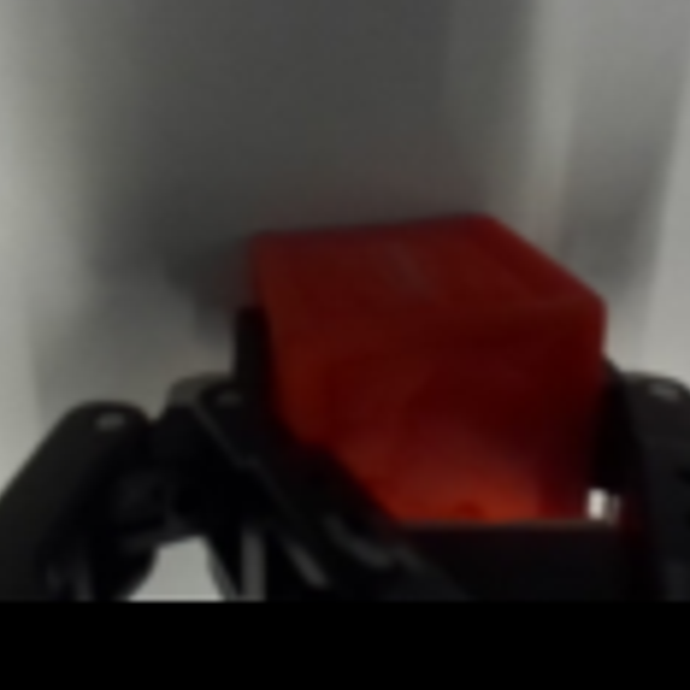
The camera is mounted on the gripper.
(1) Distance of the red cube @ x=421, y=362 from camera < 52 millimetres? Yes or no?
Solution: no
(2) How far back from the lens is the spot at x=386, y=50 (millimetres)?
Solution: 146 millimetres
(3) In terms of distance to the camera, which is greater: the spot at x=61, y=215 or the spot at x=256, y=533?
Solution: the spot at x=61, y=215
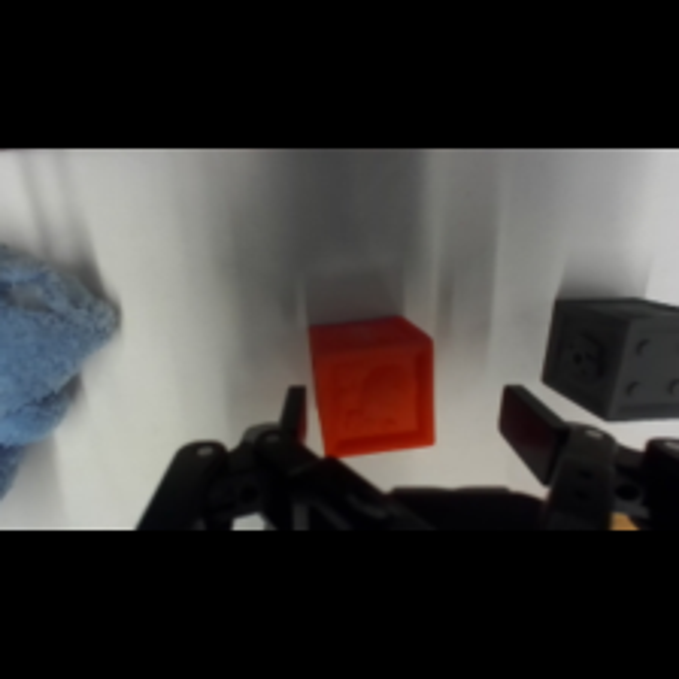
(4) Distance of the red cube @ x=371, y=386 from camera < 82 millimetres? Yes or no?
Solution: no
(5) How far back from the lens is the spot at x=98, y=280 (millimetres)?
Solution: 194 millimetres
(6) In terms of distance to the camera, which is greater: the spot at x=492, y=198 or the spot at x=410, y=356?
Solution: the spot at x=492, y=198
